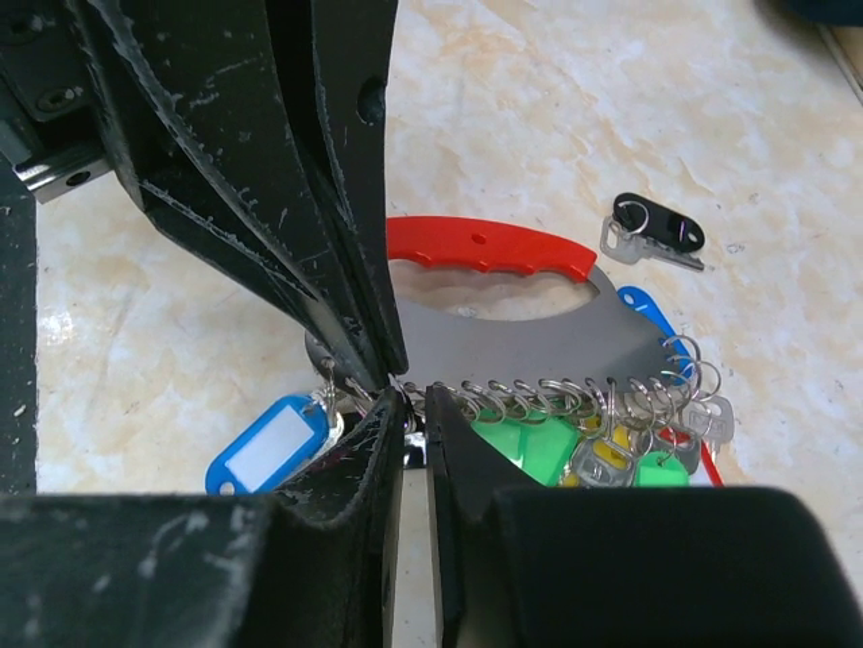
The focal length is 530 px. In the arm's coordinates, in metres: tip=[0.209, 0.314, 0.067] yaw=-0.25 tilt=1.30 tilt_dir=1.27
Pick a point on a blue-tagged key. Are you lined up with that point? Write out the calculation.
Blue-tagged key: at (291, 431)
Where the gripper would land if it went straight down: (393, 442)
Error right in the image ≈ -0.037 m
Error up in the image ≈ 0.001 m
Image right, in the arm's axes = (cos(yaw), sin(yaw)) = (cos(-0.25), sin(-0.25)) = (0.969, -0.247)
Image up, in the arm's axes = (-sin(yaw), cos(yaw)) = (0.247, 0.969)
Move = error right × image right + error up × image up = -0.037 × (0.969, -0.247) + 0.001 × (0.247, 0.969) = (-0.036, 0.010) m
Target = tip + move = (0.209, 0.314) + (-0.036, 0.010) = (0.173, 0.324) m
Distance to move = √((-0.036)² + 0.010²) = 0.037 m
Lined up (within 0.02 m)? 0.037 ≥ 0.02, so no
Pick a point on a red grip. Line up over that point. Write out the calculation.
Red grip: at (433, 242)
Where the gripper would land if it went straight down: (393, 442)
Error right in the image ≈ 0.014 m
Error up in the image ≈ 0.084 m
Image right, in the arm's axes = (cos(yaw), sin(yaw)) = (cos(-0.25), sin(-0.25)) = (0.969, -0.247)
Image up, in the arm's axes = (-sin(yaw), cos(yaw)) = (0.247, 0.969)
Move = error right × image right + error up × image up = 0.014 × (0.969, -0.247) + 0.084 × (0.247, 0.969) = (0.034, 0.078) m
Target = tip + move = (0.209, 0.314) + (0.034, 0.078) = (0.243, 0.392) m
Distance to move = √(0.034² + 0.078²) = 0.085 m
Lined up already (within 0.02 m)? 0.085 ≥ 0.02, so no
